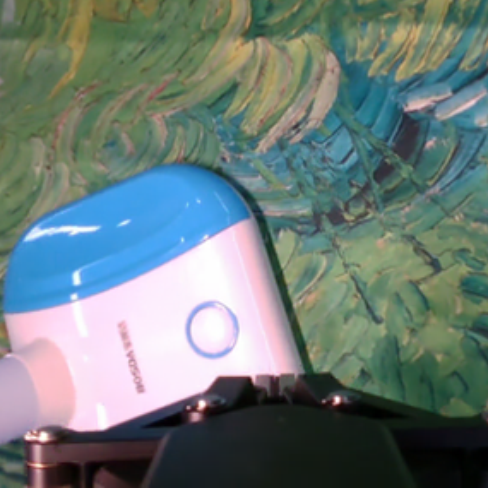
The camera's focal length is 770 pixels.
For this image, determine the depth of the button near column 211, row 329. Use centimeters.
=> 36cm
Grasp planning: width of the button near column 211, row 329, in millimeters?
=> 25mm
